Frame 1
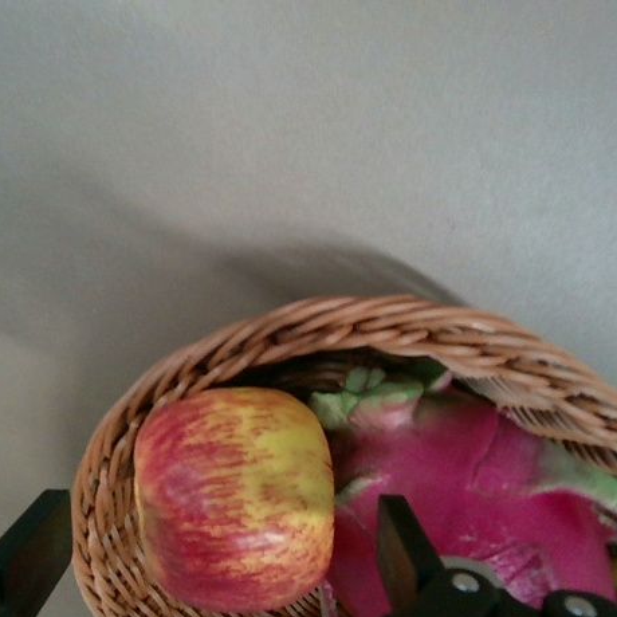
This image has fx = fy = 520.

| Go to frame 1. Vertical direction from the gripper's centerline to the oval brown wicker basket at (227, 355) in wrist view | Up |
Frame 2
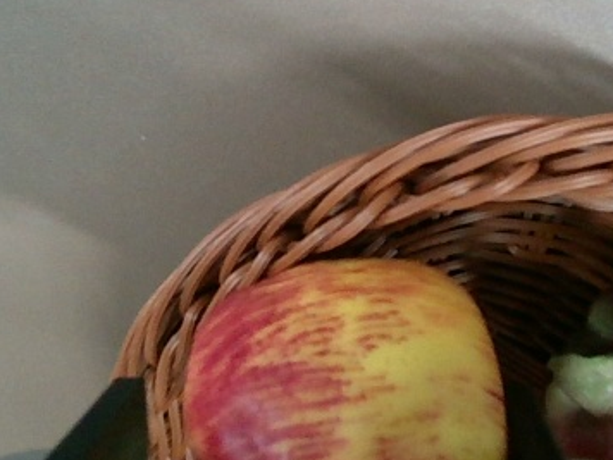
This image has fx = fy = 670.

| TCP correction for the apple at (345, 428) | Right: 0.8 cm and up: 2.7 cm |
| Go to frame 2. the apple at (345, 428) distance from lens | 10.7 cm |
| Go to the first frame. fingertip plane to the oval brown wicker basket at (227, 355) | 2.3 cm |
